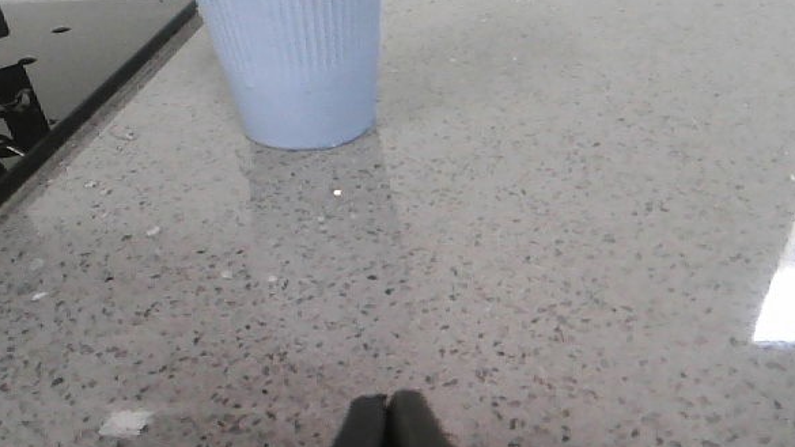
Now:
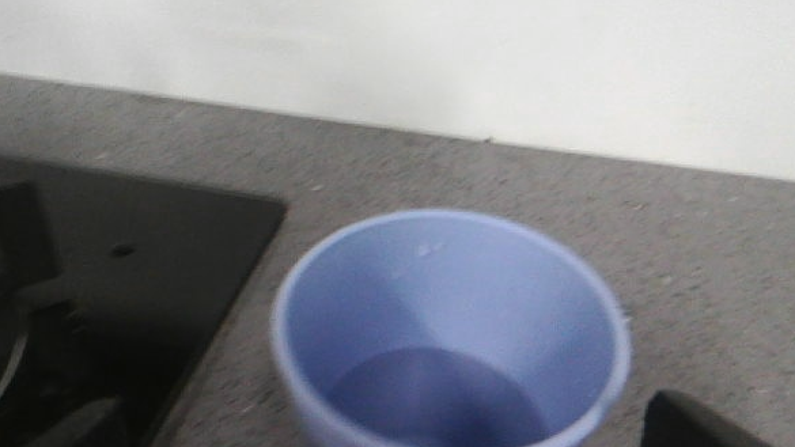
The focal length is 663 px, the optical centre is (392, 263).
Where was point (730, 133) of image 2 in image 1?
out of view
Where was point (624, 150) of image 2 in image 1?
out of view
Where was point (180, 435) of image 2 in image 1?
[117, 107]
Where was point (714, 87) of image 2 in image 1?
out of view
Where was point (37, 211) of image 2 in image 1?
out of view
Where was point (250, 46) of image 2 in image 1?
out of view
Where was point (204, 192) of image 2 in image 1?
[127, 5]
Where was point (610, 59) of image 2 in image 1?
out of view
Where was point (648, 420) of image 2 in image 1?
on the gripper
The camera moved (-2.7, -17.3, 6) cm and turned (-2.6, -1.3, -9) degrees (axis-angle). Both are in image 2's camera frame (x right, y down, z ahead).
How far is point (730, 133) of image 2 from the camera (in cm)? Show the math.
In image 1: out of view, so can't triangulate
Depth by eye ≈ 41.6 cm
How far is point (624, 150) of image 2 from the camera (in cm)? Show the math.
In image 1: out of view, so can't triangulate
Depth by eye ≈ 43.7 cm
